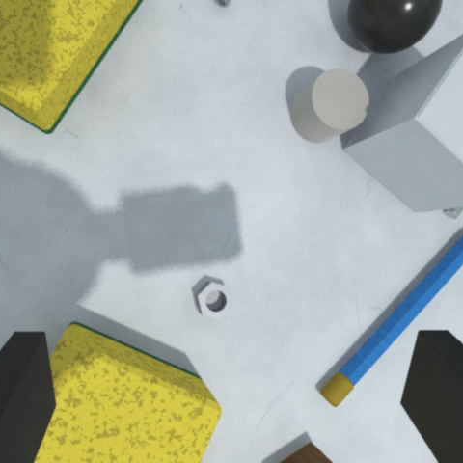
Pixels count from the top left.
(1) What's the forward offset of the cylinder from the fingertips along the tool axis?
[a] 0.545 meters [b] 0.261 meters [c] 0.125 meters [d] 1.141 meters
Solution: [c] 0.125 meters
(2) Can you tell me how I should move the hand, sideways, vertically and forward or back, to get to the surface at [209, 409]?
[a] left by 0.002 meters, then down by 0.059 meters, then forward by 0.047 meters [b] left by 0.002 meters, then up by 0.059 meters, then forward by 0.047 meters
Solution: [a] left by 0.002 meters, then down by 0.059 meters, then forward by 0.047 meters
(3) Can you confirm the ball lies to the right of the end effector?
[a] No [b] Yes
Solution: [b] Yes
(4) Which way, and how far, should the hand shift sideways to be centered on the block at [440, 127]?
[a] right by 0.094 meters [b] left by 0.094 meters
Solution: [a] right by 0.094 meters
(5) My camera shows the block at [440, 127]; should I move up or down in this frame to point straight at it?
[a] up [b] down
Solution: [a] up
